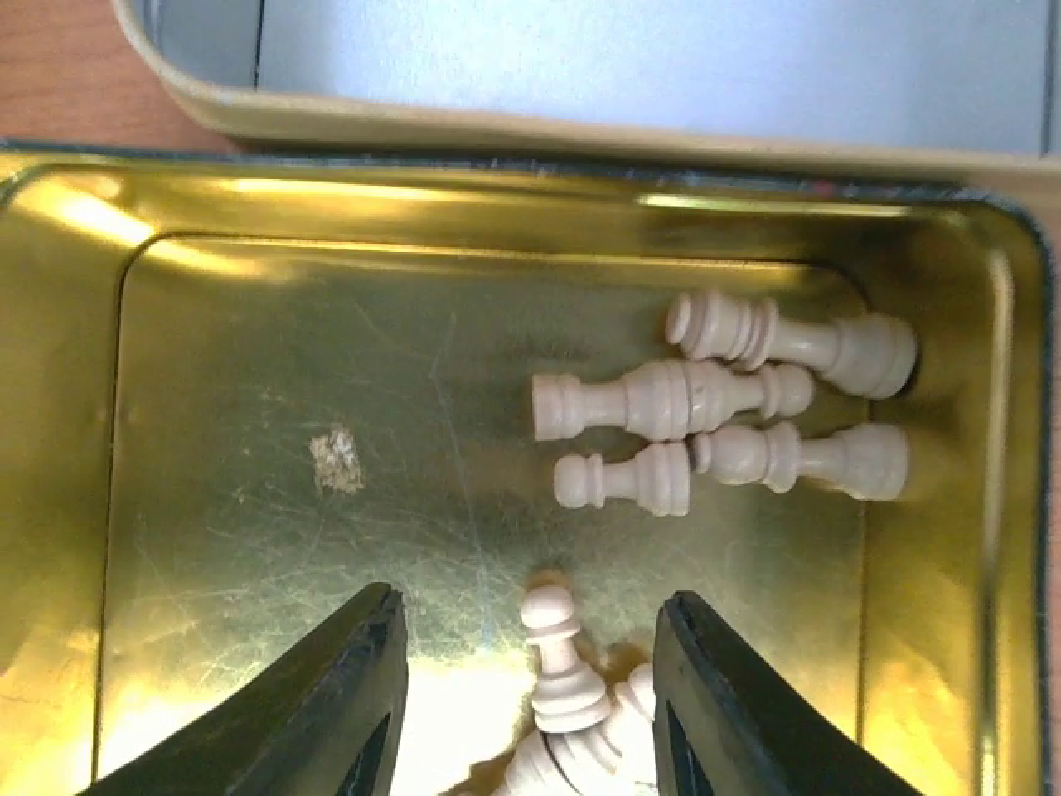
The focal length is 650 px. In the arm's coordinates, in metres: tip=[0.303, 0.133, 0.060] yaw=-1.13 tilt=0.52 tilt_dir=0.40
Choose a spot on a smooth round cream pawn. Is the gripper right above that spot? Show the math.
Smooth round cream pawn: at (569, 700)
Where the gripper would land: (535, 550)
Gap right in the picture ≈ 0.006 m
Gap up in the picture ≈ -0.029 m
Picture right, in the arm's axes = (cos(yaw), sin(yaw)) = (cos(-1.13), sin(-1.13)) = (0.427, -0.904)
Picture up, in the arm's axes = (-sin(yaw), cos(yaw)) = (0.904, 0.427)
Move = gap right * picture right + gap up * picture up = 0.006 * (0.427, -0.904) + (-0.029) * (0.904, 0.427) = (-0.024, -0.018) m
New position = tip + move = (0.303, 0.133) + (-0.024, -0.018) = (0.279, 0.115) m
Length of the move = sqrt((-0.024)^2 + (-0.018)^2) = 0.030 m
Lined up (within 0.02 m)? 0.030 >= 0.02, so no
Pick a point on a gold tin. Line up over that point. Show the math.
Gold tin: at (208, 315)
Where the gripper would land: (535, 550)
Gap right in the picture ≈ -0.072 m
Gap up in the picture ≈ 0.053 m
Picture right, in the arm's axes = (cos(yaw), sin(yaw)) = (cos(-1.13), sin(-1.13)) = (0.427, -0.904)
Picture up, in the arm's axes = (-sin(yaw), cos(yaw)) = (0.904, 0.427)
Move = gap right * picture right + gap up * picture up = -0.072 * (0.427, -0.904) + 0.053 * (0.904, 0.427) = (0.017, 0.088) m
New position = tip + move = (0.303, 0.133) + (0.017, 0.088) = (0.320, 0.221) m
Length of the move = sqrt(0.017^2 + 0.088^2) = 0.090 m
Lined up before the move (within 0.02 m)? 0.090 >= 0.02, so no
